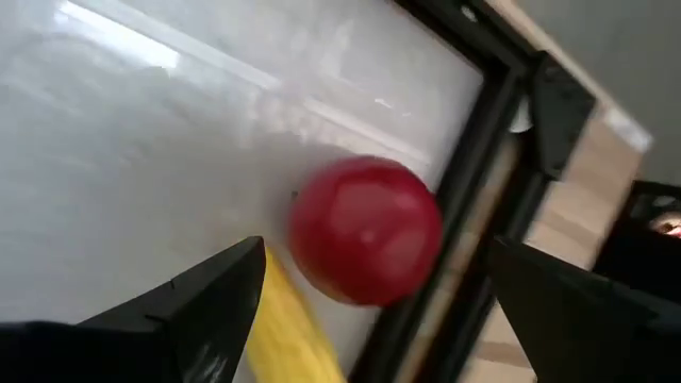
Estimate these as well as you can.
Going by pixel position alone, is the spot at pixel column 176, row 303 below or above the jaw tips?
The spot at pixel column 176, row 303 appears below the jaw tips in the picture.
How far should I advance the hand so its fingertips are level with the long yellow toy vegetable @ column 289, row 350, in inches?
It's 1.0 in.
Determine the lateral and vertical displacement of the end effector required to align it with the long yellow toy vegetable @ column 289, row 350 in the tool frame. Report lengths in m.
Go 0.035 m left and 0.066 m down.
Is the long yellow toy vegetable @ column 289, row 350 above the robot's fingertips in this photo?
No.
